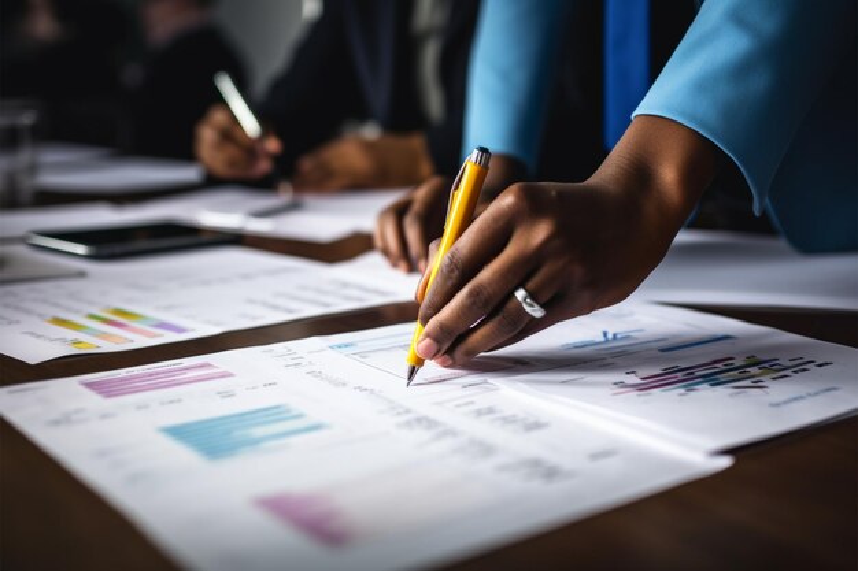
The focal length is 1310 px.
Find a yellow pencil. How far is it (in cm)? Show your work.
Position in the image: (452, 229)
Endpoints: (406, 385), (480, 147)
Size in pixels = sqrt((480 - 406)^2 + (385 - 147)^2) = 249 px
True size: about 12.9 cm
Depth = focal length * true size / size in pixels = 1310 * 12.9 / 249 = 67.9 cm
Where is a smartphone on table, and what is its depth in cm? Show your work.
Position in the image: (129, 240)
Endpoints: (28, 243), (239, 237)
Size in pixels = sqrt((239 - 28)^2 + (243 - 237)^2) = 211 px
True size: about 16.8 cm
Depth = focal length * true size / size in pixels = 1310 * 16.8 / 211 = 104.3 cm
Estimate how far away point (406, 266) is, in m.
0.934
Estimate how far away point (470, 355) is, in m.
0.667
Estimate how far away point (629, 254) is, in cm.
66.9
